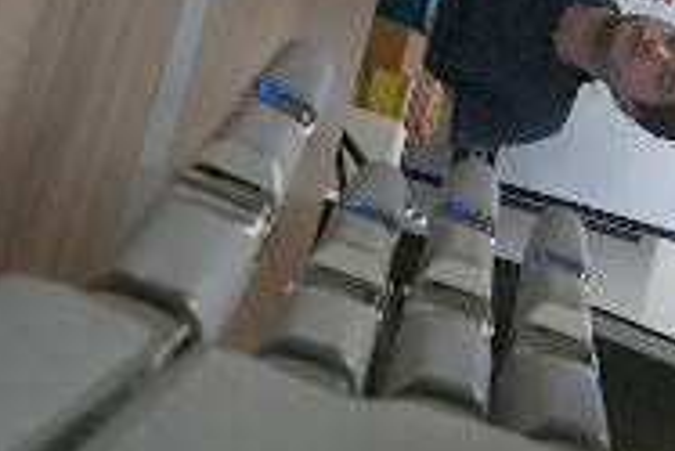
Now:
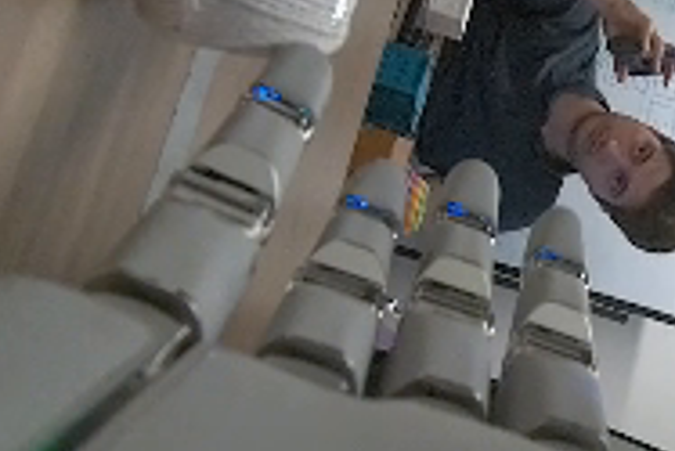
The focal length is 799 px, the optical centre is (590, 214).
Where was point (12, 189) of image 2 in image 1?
out of view
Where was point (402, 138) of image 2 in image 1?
[416, 33]
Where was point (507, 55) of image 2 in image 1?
out of view
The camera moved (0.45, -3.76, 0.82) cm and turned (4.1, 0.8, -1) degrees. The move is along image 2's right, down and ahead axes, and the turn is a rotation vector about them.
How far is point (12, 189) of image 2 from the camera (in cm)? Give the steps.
Same point in image 1: out of view, so can't triangulate
Depth by eye: about 16.4 cm
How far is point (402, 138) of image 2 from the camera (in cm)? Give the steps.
Same point in image 1: (416, 33)
Lens distortion: small, but non-square pixels can throw off triangulation
Depth by eye: about 71.7 cm
